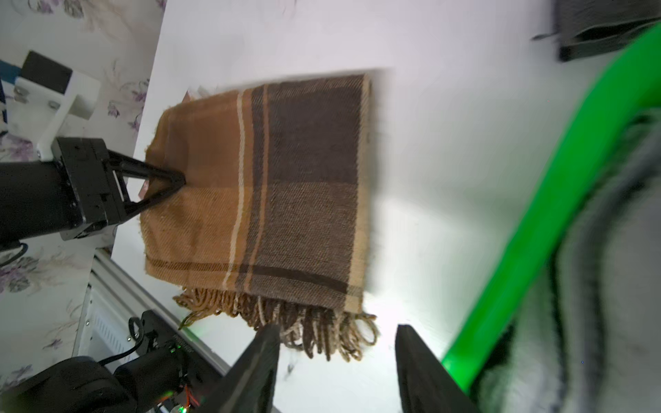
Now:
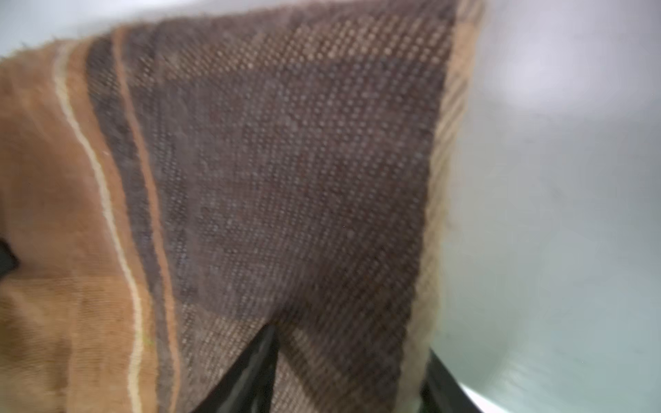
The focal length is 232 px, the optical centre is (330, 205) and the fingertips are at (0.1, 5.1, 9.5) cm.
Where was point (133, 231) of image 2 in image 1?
[253, 157]
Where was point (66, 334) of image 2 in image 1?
[202, 216]
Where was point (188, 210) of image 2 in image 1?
[282, 142]
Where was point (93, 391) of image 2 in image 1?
[211, 246]
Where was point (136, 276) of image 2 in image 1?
[246, 181]
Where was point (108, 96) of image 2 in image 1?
[258, 105]
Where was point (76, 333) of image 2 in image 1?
[207, 215]
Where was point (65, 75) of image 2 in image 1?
[241, 99]
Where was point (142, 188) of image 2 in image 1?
[262, 138]
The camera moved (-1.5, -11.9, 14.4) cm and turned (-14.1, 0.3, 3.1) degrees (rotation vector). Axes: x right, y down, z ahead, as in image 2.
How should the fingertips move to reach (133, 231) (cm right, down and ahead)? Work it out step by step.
In image 1: (253, 157)
Lens distortion: small, but non-square pixels can throw off triangulation
Estimated depth: about 10.2 cm
Right of the camera = (x - centre x) * depth / focal length = (133 - 330) * 10.2 / 232 = -8.7 cm
Down from the camera = (y - centre y) * depth / focal length = (231 - 205) * 10.2 / 232 = 1.1 cm
Offset = (right, down, depth) - fingertips = (-8.7, 1.1, 10.2) - (0.1, 5.1, 9.5) = (-8.8, -4.0, 0.7) cm
Between the fingers? no
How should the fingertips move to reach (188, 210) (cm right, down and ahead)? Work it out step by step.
In image 1: (282, 142)
Lens distortion: small, but non-square pixels can throw off triangulation
Estimated depth: about 9.1 cm
Right of the camera = (x - centre x) * depth / focal length = (188 - 330) * 9.1 / 232 = -5.6 cm
Down from the camera = (y - centre y) * depth / focal length = (210 - 205) * 9.1 / 232 = 0.2 cm
Offset = (right, down, depth) - fingertips = (-5.6, 0.2, 9.1) - (0.1, 5.1, 9.5) = (-5.7, -4.9, -0.4) cm
Between the fingers? no
